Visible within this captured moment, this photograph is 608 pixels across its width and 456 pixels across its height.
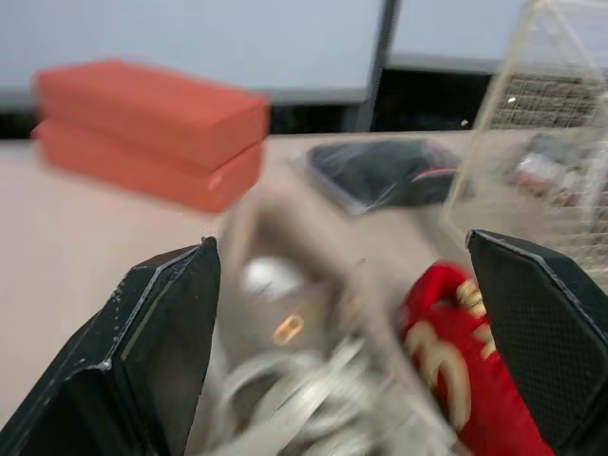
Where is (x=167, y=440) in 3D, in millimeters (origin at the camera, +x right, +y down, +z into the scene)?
(-25, 38, 63)

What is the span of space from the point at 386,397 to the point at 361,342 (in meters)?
0.027

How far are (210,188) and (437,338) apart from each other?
0.238 m

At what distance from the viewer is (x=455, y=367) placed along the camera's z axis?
221mm

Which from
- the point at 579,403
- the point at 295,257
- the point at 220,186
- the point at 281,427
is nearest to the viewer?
the point at 579,403

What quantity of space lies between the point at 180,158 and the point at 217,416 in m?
0.266

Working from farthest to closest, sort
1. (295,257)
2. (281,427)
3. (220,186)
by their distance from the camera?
(220,186) → (295,257) → (281,427)

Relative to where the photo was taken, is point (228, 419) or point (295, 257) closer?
point (228, 419)

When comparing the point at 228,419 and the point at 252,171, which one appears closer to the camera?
the point at 228,419

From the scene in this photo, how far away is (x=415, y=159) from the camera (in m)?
0.460

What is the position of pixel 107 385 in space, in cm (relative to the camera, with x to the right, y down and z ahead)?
(-3.0, 2.5, 5.5)

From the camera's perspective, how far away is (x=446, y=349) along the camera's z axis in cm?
22.8

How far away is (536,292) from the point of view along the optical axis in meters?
0.071

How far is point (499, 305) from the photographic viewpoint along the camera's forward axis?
0.087 m

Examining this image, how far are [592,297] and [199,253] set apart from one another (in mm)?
77

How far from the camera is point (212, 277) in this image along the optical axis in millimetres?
93

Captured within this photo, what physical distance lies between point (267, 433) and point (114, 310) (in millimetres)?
88

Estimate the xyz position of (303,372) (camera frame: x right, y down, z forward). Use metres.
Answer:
(-0.002, 0.057, 0.141)

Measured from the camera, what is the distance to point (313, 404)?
0.131m

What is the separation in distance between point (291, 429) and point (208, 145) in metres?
0.266

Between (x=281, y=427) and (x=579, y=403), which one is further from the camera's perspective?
(x=281, y=427)

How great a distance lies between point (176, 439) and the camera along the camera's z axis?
0.067 metres

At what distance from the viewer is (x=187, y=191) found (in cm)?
36.4
